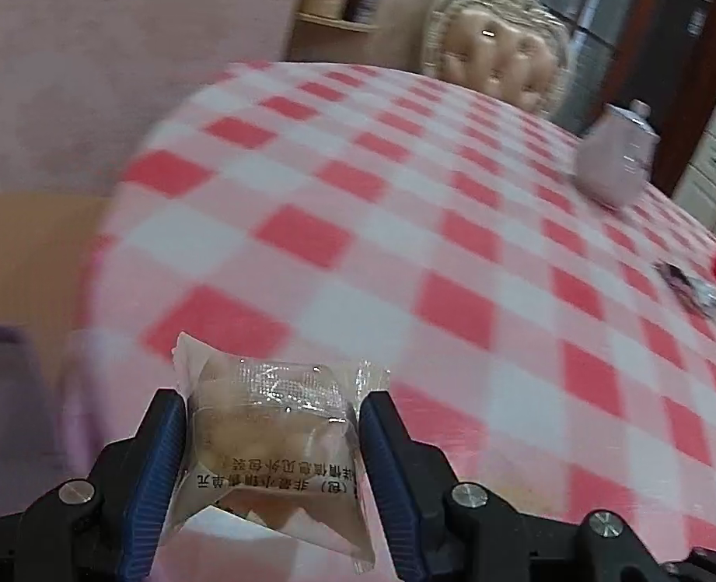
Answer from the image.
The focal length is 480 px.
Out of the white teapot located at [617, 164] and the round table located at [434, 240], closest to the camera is the round table.
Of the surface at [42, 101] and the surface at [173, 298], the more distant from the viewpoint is the surface at [42, 101].
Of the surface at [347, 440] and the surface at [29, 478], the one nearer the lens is the surface at [347, 440].
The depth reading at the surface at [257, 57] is 95.6 cm.
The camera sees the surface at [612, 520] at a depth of 7.3 cm.
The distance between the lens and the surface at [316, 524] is 10.1 cm.
